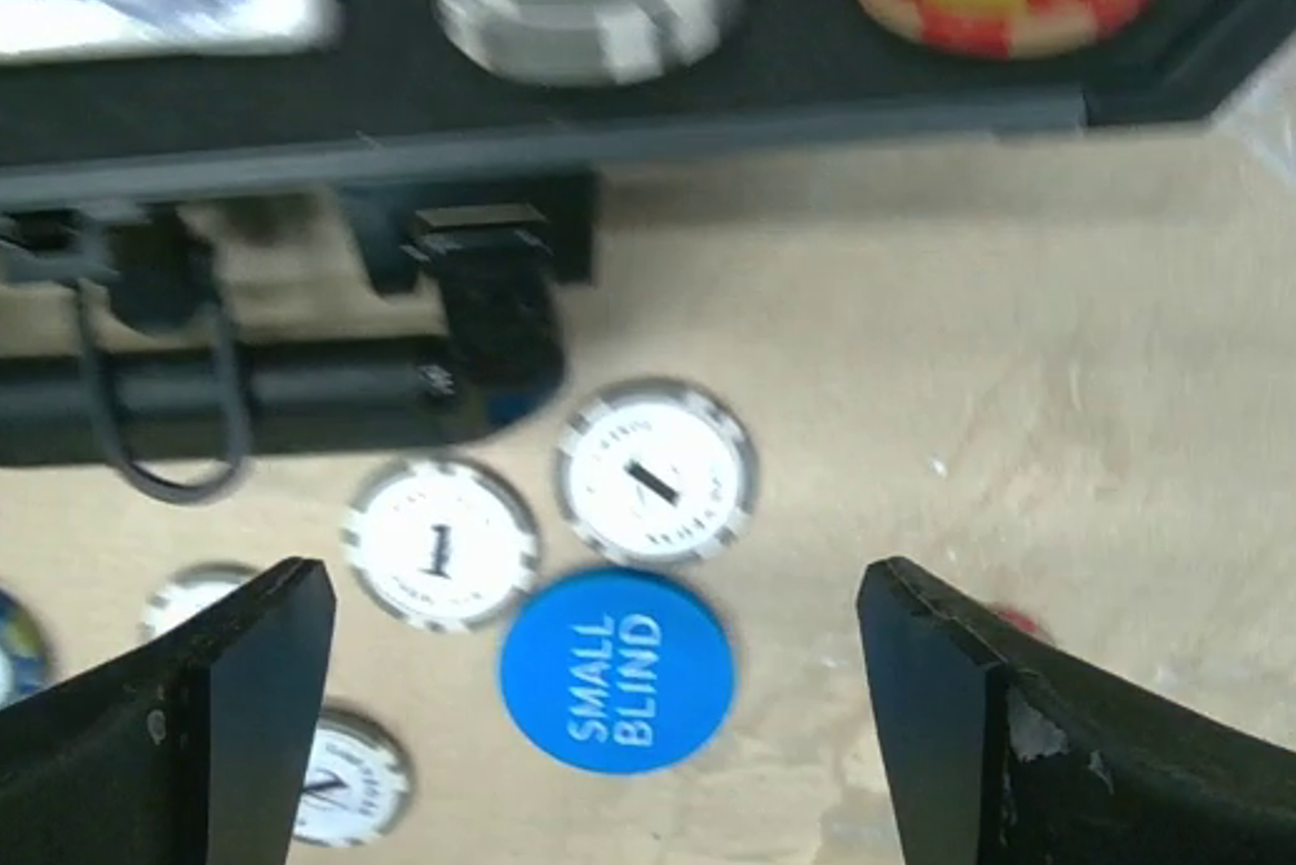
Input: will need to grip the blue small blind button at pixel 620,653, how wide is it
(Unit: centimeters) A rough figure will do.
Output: approx. 5 centimeters
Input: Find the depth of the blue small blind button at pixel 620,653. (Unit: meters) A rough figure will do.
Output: approx. 0.23 meters
